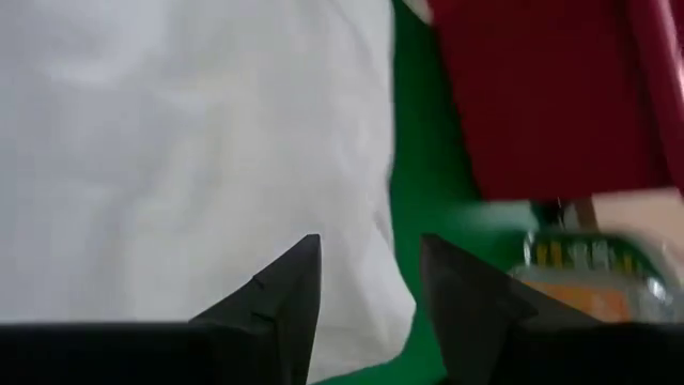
**Question:** Check which of the surface at (503,317) and the surface at (113,150) is farther from the camera.
**Answer:** the surface at (113,150)

**Question:** Check which of the surface at (511,57) and the surface at (588,99) is farther from the camera.
**Answer:** the surface at (511,57)

**Question:** Check which of the surface at (406,134) and the surface at (298,86) is farther from the camera.
**Answer:** the surface at (406,134)

**Question:** Can you tell how far the surface at (41,185) is from the camera, in cm? No need to be exact. Say it as you would aloud.
**Answer:** twenty centimetres

**Question:** Tell me the distance between the surface at (511,57) and the surface at (588,99). [cm] No need to be exact. Say it as you would aloud.
**Answer:** nine centimetres

